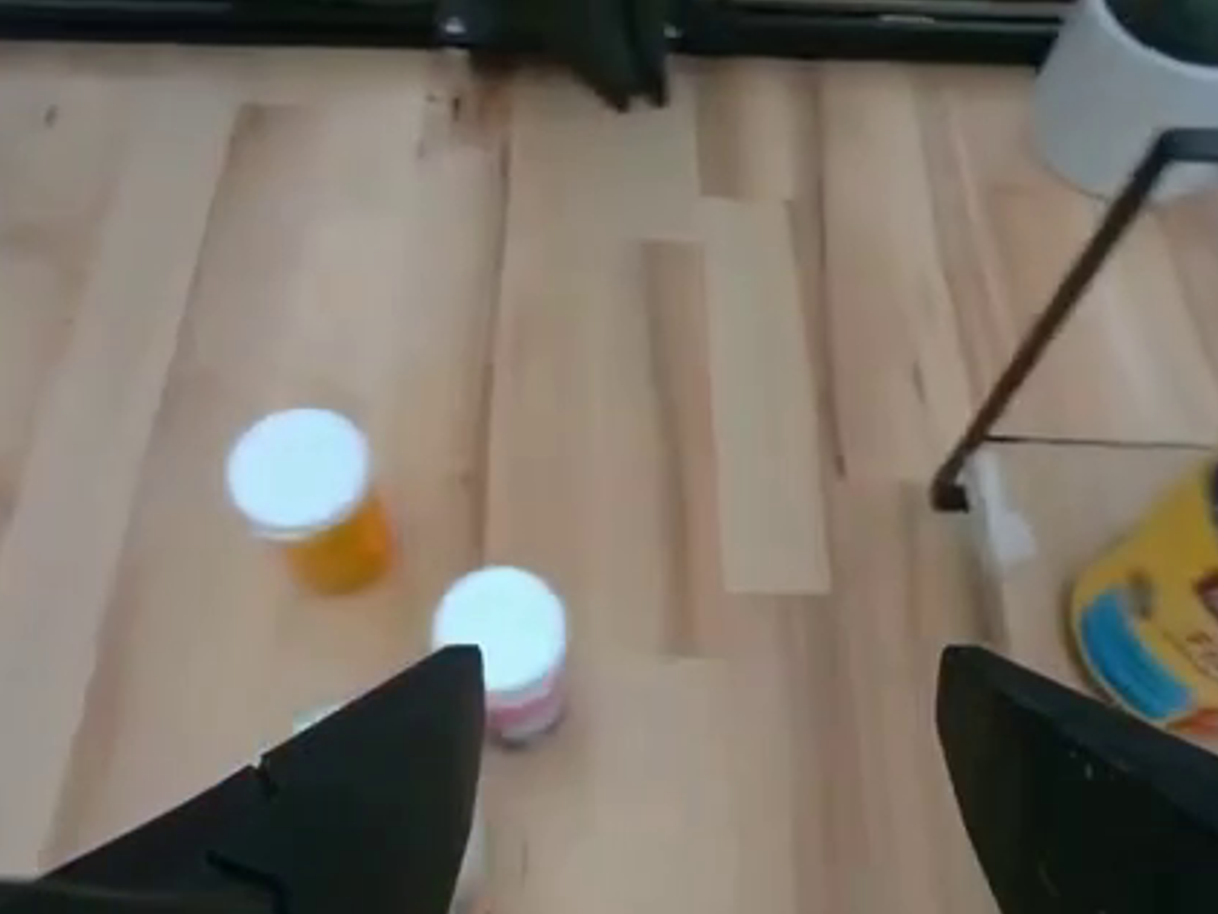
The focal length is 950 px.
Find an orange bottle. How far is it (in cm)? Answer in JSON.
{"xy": [303, 494], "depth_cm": 30.2}
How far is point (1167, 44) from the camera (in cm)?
42.4
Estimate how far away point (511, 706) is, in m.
0.28
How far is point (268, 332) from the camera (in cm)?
41.1
